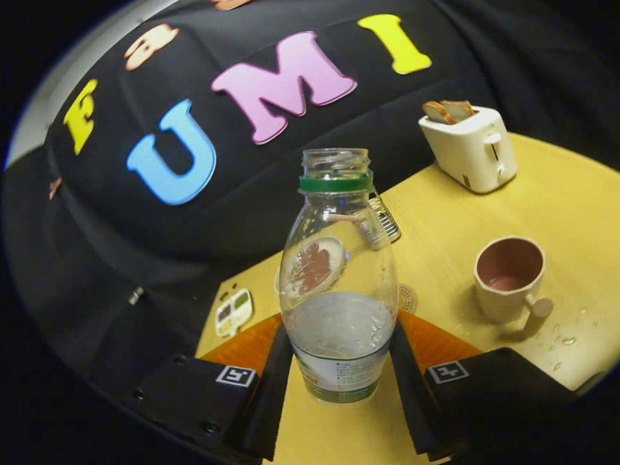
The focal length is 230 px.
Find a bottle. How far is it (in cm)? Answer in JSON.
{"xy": [338, 290], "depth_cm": 9.1}
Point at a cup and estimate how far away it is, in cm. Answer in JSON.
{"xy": [508, 270], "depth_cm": 22.2}
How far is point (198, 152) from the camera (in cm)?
57.1
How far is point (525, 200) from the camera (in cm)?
34.2
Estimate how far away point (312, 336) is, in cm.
9.4
